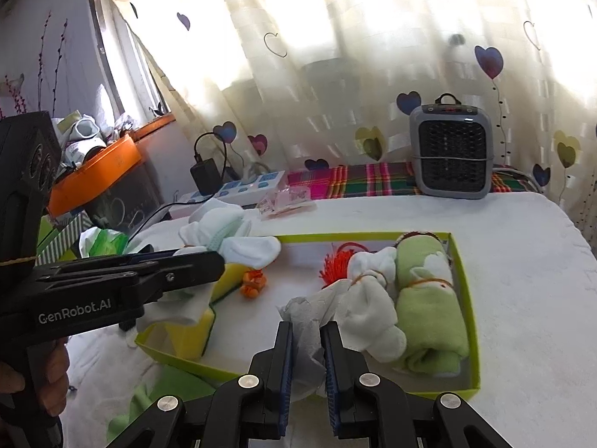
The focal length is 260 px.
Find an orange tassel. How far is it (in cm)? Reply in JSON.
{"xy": [337, 263], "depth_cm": 23.4}
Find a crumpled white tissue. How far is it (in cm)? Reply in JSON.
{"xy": [311, 314], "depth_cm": 11.5}
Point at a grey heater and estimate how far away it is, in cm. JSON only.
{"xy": [452, 164], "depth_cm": 29.4}
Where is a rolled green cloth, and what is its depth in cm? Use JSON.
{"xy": [429, 310], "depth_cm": 15.1}
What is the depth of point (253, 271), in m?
0.26
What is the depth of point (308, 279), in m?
0.26
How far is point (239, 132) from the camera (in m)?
0.46
